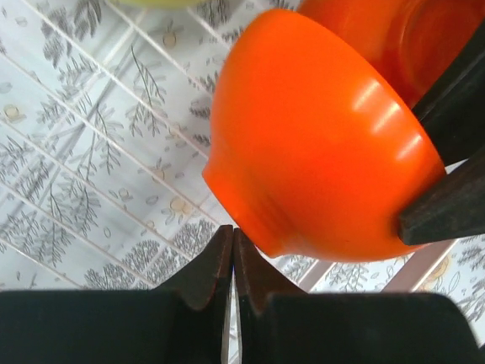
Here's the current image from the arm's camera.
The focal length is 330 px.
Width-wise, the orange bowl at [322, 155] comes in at 8.4 cm.
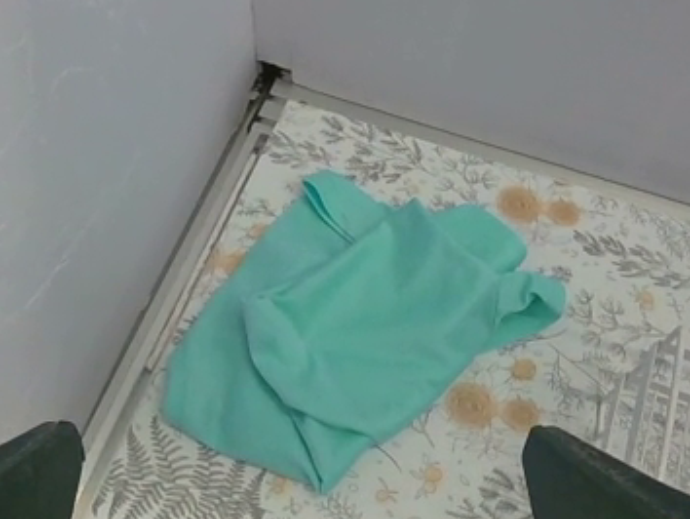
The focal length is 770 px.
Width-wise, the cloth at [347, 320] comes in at 27.7 cm.
